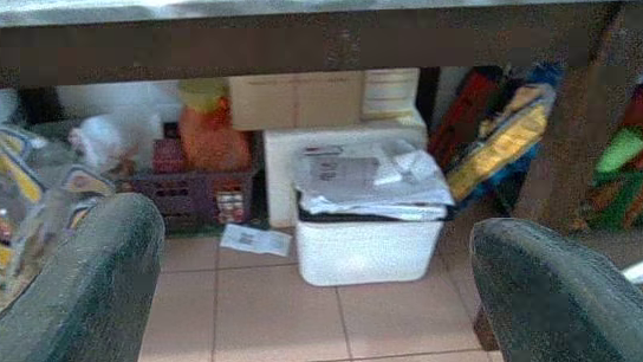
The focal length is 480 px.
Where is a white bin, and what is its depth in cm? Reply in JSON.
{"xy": [338, 252], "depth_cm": 104.6}
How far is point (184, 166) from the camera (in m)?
1.18
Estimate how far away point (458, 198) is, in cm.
116.7
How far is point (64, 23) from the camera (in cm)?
49.6
